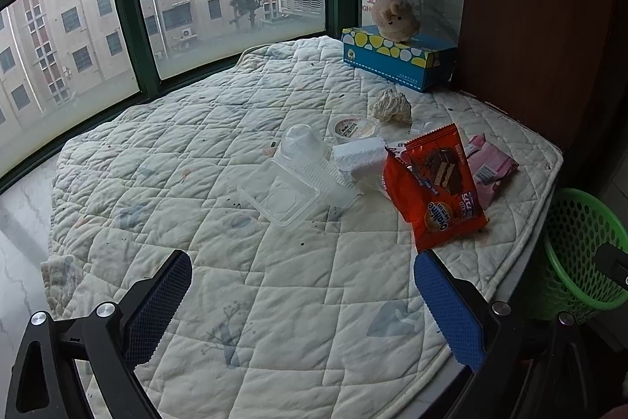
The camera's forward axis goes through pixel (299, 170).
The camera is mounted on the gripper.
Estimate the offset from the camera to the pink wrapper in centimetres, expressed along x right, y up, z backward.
25.1, 0.8, -29.9

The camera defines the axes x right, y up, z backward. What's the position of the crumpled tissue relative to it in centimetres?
14.1, 10.1, -39.3

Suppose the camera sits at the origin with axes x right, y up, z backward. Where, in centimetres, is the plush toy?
17.3, 28.7, -42.5

